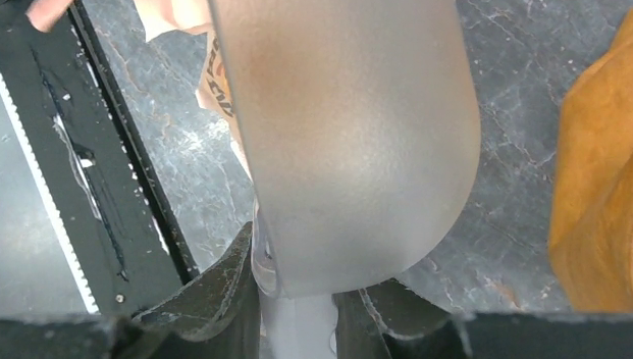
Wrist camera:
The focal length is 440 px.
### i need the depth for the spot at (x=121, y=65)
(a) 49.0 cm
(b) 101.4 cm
a

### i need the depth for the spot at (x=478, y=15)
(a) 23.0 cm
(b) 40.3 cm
b

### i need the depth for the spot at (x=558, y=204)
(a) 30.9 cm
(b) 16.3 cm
a

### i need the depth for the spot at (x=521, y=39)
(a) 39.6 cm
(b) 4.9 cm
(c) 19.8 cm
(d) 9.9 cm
a

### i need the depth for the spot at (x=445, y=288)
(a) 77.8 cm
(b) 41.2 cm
b

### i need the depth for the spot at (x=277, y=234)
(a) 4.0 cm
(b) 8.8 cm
b

